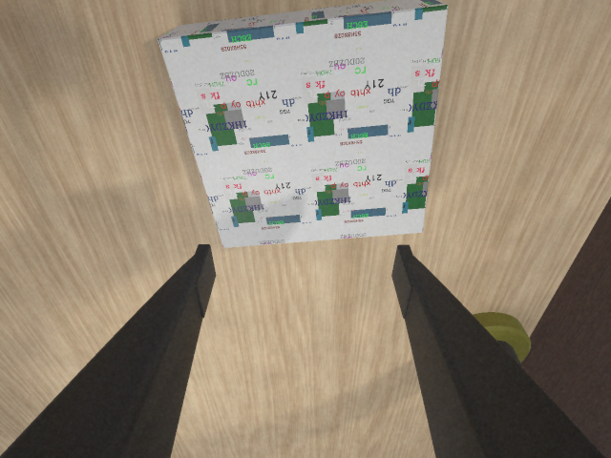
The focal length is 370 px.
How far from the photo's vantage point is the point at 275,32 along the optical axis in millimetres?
183

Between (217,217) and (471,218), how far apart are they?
202 mm

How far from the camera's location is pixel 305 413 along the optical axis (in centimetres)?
50.3

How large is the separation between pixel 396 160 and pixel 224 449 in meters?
0.550

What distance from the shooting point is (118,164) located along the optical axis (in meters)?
0.275

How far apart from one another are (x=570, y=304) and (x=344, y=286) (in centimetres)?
143.4

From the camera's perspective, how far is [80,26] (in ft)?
0.718

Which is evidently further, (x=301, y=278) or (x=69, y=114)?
(x=301, y=278)

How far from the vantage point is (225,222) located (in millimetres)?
255

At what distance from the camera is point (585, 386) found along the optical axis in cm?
174.3

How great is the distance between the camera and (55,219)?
0.306 meters

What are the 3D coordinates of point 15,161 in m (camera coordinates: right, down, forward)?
(-0.214, -0.050, 0.274)

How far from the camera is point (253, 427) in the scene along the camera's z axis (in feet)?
1.737

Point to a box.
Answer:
(312,118)

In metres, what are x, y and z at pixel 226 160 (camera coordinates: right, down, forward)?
(-0.048, -0.042, 0.226)

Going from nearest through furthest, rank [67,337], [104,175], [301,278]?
[104,175]
[301,278]
[67,337]

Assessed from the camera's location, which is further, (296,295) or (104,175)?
(296,295)

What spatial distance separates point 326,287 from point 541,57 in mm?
239
